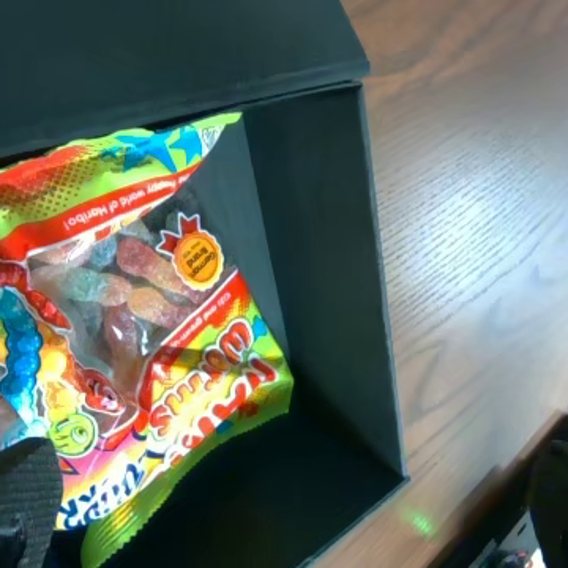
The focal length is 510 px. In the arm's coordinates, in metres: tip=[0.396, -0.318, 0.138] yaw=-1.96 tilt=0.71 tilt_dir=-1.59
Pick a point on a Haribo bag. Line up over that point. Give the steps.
Haribo bag: pixel (82, 269)
Going straight down, the gripper lands at: (91, 327)
Offset right in the image ≈ 0.000 m
Offset up in the image ≈ 0.019 m
Image right, in the arm's axes = (cos(yaw), sin(yaw)) = (cos(-1.96), sin(-1.96)) = (-0.379, -0.925)
Image up, in the arm's axes = (-sin(yaw), cos(yaw)) = (0.925, -0.379)
Move = offset right × image right + offset up × image up = 0.000 × (-0.379, -0.925) + 0.019 × (0.925, -0.379) = (0.018, -0.007) m
New position = tip + move = (0.396, -0.318) + (0.018, -0.007) = (0.414, -0.325) m
Distance to move = √(0.018² + (-0.007)²) = 0.019 m
Lined up before moving (within 0.02 m)? 0.019 < 0.02, so yes
